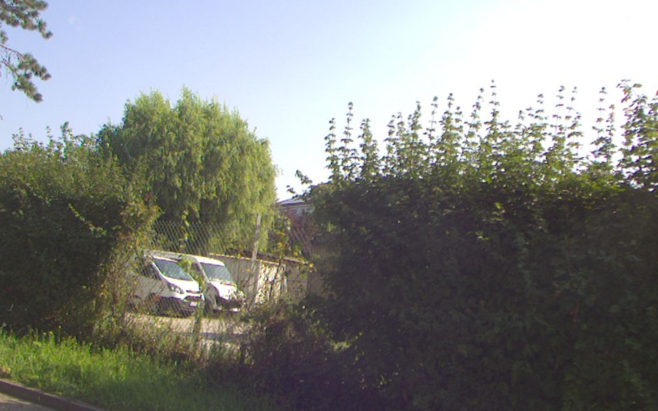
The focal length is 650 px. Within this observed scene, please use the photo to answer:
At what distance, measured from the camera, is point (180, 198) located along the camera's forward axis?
32.4 m

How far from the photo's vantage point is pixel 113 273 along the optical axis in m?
9.64

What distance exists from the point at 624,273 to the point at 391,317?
2204 mm

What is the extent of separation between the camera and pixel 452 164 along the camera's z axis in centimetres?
676

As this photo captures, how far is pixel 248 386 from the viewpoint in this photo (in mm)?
7635

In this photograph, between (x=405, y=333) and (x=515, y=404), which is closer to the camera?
(x=515, y=404)

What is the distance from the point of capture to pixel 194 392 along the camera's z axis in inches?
281

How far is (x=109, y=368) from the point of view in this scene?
293 inches

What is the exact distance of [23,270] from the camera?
33.3 feet

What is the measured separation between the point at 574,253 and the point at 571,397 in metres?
1.16

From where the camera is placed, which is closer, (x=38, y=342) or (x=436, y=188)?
(x=436, y=188)

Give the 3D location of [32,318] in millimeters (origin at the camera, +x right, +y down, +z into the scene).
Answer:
(-4689, 1719, 10217)

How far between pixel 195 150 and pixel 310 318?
26619mm

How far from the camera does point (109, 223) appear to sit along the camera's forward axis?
9.80m

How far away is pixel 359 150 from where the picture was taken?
283 inches

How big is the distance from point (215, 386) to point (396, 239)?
2824mm

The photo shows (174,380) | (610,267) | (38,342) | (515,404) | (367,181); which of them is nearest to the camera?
(610,267)

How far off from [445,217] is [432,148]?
1.20m

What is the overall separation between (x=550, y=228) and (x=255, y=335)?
3.91 meters

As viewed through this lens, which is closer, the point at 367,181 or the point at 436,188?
the point at 436,188

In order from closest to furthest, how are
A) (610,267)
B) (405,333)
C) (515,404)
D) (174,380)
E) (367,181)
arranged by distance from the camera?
(610,267), (515,404), (405,333), (367,181), (174,380)

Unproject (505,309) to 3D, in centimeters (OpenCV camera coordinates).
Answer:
(154, 87, 562)

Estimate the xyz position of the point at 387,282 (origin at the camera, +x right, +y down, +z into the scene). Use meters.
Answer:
(0.59, 0.75, 6.54)
